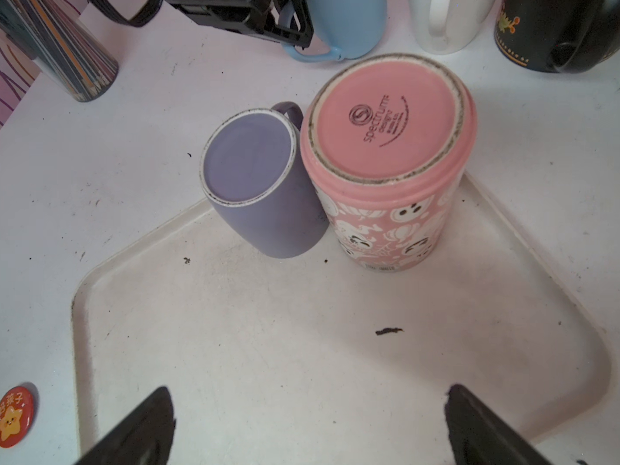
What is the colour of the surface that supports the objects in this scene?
The objects are supported by a white surface.
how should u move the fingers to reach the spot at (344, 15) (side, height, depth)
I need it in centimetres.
right: 4.0 centimeters; up: 13.5 centimeters; forward: 25.6 centimeters
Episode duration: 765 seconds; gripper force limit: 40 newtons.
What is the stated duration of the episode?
The stated duration of the episode is 765 seconds.
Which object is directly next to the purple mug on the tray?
A pink mug with white designs is directly next to the purple mug.
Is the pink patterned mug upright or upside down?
The pink patterned mug is upside down.
